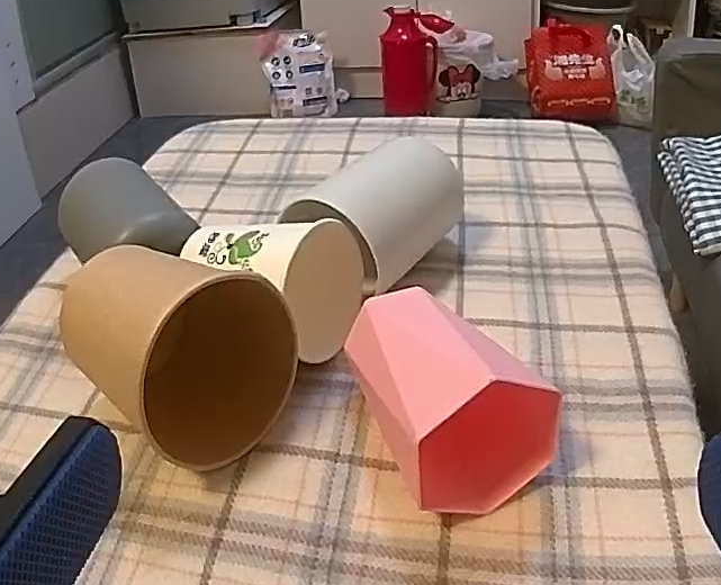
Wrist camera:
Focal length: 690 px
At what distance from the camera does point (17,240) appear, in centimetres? 155.6
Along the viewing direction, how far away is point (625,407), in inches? 12.3
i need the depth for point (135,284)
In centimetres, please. 28.8
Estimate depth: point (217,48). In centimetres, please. 198.0
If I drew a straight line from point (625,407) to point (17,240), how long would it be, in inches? 62.5
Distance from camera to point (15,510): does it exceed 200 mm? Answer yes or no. No.
